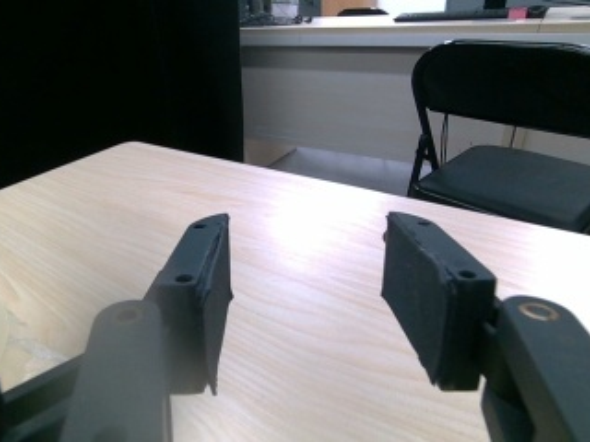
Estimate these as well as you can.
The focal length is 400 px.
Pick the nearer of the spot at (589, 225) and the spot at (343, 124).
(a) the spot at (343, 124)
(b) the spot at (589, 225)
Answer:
b
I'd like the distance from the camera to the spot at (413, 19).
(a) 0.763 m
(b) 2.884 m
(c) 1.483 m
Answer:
c
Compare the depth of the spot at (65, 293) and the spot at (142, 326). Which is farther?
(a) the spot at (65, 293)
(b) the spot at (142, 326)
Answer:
a
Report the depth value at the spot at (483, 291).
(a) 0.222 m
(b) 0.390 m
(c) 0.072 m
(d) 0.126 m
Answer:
c
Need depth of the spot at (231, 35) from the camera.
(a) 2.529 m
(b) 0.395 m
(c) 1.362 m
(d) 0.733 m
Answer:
c
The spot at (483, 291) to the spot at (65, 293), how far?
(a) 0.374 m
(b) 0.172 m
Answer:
a
